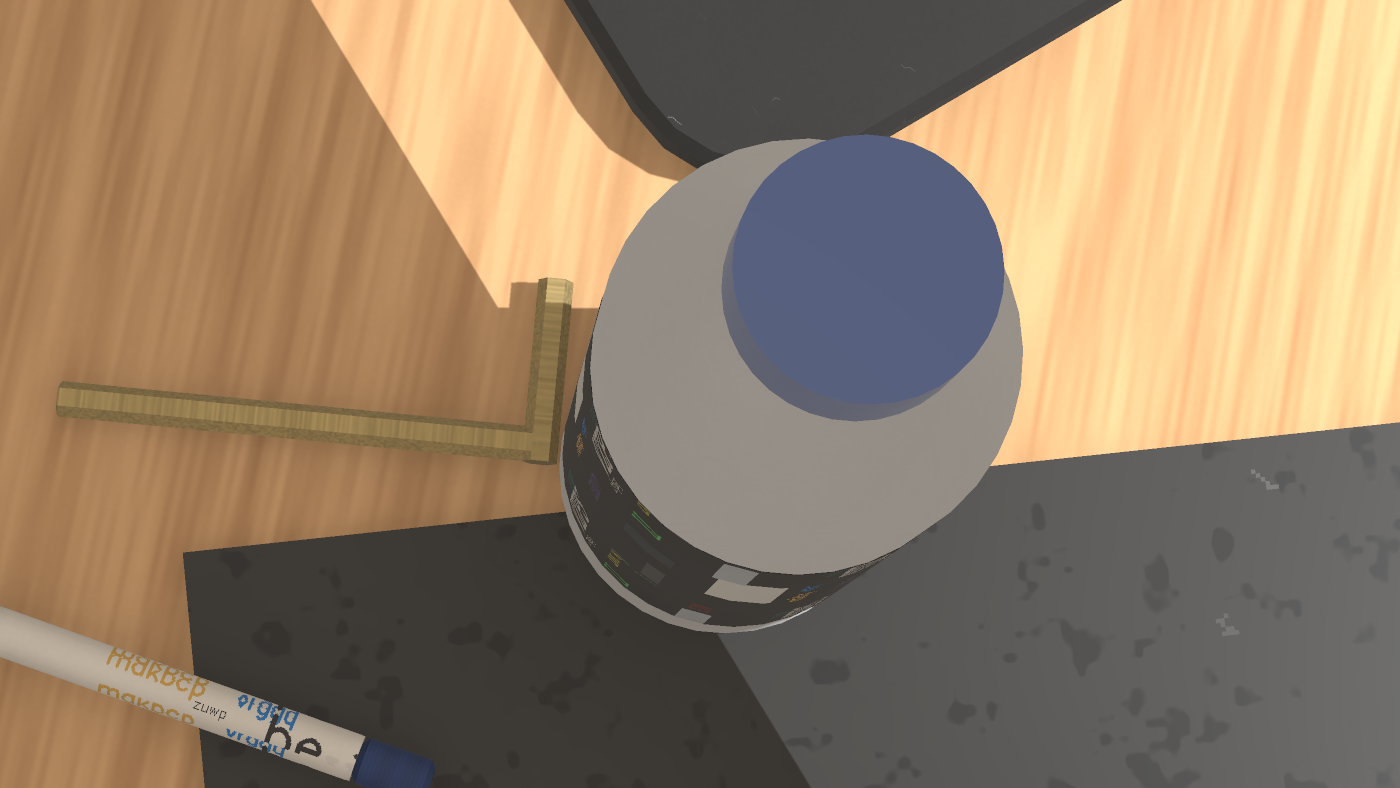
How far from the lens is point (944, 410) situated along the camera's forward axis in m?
0.365

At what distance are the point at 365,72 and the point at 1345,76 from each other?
0.167m

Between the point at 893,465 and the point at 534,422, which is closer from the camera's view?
the point at 893,465

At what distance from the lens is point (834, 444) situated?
0.360 meters

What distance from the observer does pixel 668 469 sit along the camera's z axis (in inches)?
14.95

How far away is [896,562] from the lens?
1.668 feet

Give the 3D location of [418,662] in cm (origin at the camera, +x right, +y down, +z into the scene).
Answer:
(-4.5, 4.3, 49.9)

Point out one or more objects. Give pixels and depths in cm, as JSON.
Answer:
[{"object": "hex key", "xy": [363, 423], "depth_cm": 50.2}]

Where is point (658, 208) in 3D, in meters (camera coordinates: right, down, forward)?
(-0.005, -0.023, 0.388)

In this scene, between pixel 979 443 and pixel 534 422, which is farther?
pixel 534 422

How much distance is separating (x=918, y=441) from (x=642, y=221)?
0.049 metres

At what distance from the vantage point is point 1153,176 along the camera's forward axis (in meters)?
0.525

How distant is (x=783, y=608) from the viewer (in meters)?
0.459

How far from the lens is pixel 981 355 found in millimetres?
370

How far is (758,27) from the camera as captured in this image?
512 millimetres

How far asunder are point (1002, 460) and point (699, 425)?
0.507 feet

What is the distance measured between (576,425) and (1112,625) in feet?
0.371
